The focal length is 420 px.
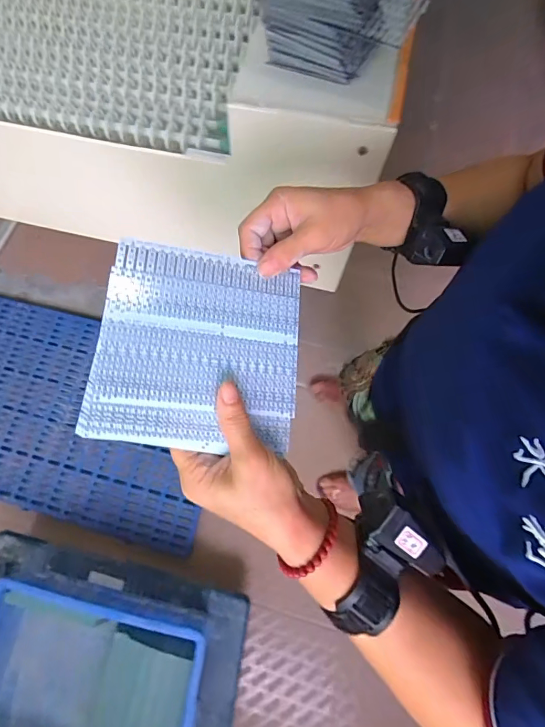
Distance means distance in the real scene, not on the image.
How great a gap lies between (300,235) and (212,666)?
42.62 inches

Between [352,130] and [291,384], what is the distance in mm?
307

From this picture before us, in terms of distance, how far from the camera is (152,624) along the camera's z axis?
921 millimetres

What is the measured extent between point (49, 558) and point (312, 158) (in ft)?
3.743

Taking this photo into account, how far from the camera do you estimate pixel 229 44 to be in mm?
606

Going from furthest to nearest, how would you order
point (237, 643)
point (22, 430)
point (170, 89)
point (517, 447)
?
point (22, 430), point (237, 643), point (170, 89), point (517, 447)

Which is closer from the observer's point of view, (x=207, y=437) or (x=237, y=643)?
(x=207, y=437)

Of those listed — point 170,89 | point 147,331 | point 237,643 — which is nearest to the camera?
point 147,331

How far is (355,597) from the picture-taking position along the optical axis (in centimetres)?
31.3

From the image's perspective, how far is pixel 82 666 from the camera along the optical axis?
1.027 meters

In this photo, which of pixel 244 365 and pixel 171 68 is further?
pixel 171 68

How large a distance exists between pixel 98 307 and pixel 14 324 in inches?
11.24

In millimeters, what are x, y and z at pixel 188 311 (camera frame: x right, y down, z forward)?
(-64, -41, 308)

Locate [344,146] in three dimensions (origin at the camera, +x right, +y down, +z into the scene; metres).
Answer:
(0.084, -0.261, 0.475)

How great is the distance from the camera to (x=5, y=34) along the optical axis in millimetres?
597

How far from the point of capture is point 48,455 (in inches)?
49.37

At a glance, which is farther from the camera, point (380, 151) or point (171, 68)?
point (171, 68)

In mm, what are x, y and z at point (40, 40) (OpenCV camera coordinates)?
(-385, -538, 596)

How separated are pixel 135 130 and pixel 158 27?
0.715 ft

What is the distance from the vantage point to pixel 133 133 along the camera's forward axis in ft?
1.854

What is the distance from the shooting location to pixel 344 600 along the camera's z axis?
31.4cm

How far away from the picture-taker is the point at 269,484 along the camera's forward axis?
0.290m

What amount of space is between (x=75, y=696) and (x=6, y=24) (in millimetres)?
1354
